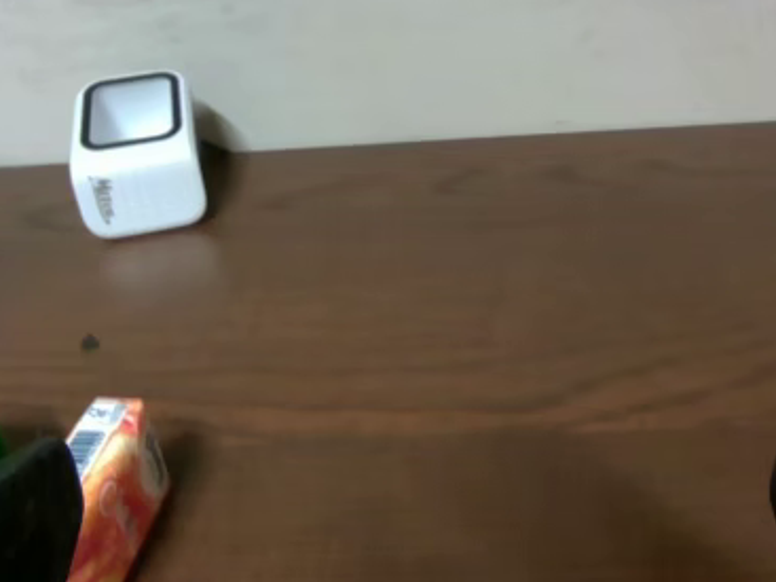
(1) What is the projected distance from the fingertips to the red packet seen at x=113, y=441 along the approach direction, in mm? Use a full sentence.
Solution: For the fingertips to be even with the red packet seen at x=113, y=441, the arm must advance 130 millimetres.
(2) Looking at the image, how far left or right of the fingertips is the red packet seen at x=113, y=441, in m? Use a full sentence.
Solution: The left/right displacement of the red packet seen at x=113, y=441 relative to the tool tip is 0.11 metres left.
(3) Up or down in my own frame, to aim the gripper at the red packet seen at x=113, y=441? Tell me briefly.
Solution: Move the gripper down.
